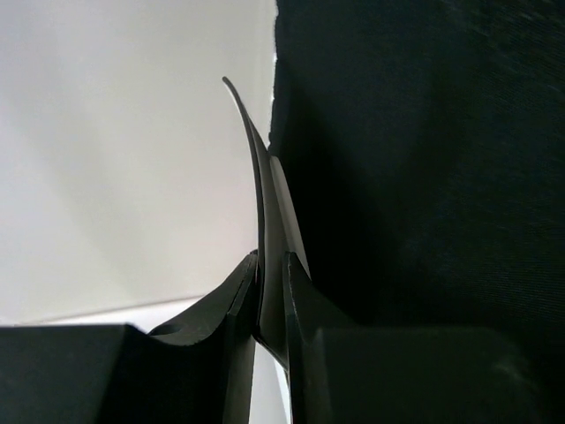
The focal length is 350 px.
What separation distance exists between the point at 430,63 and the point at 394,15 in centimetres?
2.9

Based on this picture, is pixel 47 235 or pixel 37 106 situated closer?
pixel 37 106

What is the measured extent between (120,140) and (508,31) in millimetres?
430

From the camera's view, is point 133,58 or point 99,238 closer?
point 133,58

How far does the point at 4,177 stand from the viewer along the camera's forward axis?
0.423 meters

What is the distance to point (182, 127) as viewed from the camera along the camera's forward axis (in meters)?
0.431

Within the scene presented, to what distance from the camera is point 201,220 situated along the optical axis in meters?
0.593

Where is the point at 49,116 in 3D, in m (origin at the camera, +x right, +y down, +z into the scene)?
(-0.254, -0.107, 0.374)

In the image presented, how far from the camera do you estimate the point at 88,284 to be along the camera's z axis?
2.207 feet

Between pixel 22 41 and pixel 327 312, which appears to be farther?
pixel 22 41

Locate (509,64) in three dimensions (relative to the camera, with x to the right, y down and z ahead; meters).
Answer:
(0.049, -0.032, 0.074)

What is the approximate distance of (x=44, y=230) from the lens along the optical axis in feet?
1.704

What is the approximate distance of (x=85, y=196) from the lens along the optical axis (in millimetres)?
483

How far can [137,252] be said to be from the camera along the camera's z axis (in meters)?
0.624

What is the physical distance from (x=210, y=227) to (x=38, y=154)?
27.9 centimetres

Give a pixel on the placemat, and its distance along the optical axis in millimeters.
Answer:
[425, 177], 111 millimeters

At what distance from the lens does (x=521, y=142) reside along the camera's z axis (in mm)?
74

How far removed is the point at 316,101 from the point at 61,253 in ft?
1.808
